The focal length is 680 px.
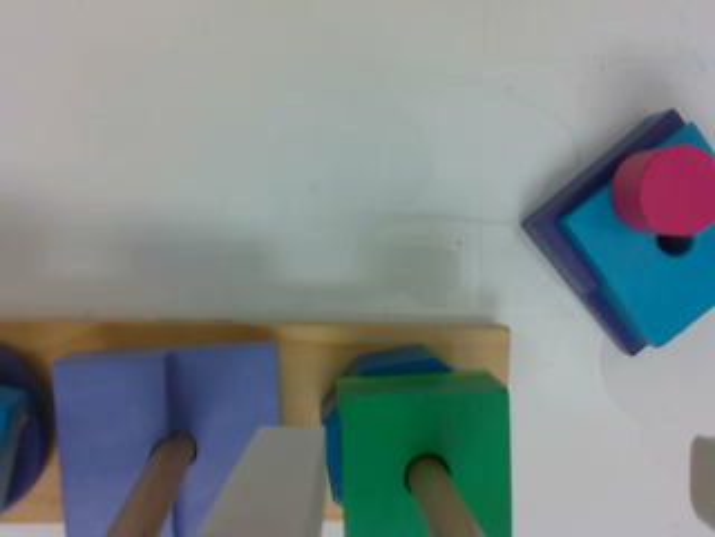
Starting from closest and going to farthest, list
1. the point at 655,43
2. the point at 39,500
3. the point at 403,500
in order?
the point at 403,500 < the point at 39,500 < the point at 655,43

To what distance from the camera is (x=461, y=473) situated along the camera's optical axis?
0.235 meters

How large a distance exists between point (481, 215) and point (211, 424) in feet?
0.494

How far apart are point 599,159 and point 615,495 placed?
6.32 inches

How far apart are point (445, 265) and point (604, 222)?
0.071 metres

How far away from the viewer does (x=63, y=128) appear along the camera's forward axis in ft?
0.985

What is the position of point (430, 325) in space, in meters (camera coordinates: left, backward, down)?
(-0.032, -0.307, 0.026)

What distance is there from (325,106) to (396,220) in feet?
0.199

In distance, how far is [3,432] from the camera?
9.38 inches

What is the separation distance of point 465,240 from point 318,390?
96 millimetres

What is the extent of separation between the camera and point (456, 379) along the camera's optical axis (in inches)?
9.95

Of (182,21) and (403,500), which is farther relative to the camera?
(182,21)

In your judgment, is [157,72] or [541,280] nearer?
[157,72]

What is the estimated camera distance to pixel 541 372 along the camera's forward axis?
0.325 metres

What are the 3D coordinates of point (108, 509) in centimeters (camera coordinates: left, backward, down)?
(9.4, -25.9, 9.1)

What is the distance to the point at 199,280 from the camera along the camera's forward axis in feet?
1.017

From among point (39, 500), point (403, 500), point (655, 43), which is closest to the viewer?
point (403, 500)

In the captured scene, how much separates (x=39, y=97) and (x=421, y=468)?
0.223 meters

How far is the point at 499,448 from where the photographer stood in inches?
9.25

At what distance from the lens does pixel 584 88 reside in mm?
316

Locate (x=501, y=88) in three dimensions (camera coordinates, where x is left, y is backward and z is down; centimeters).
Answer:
(-6.5, -31.3, -8.1)

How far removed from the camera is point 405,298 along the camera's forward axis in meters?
0.318
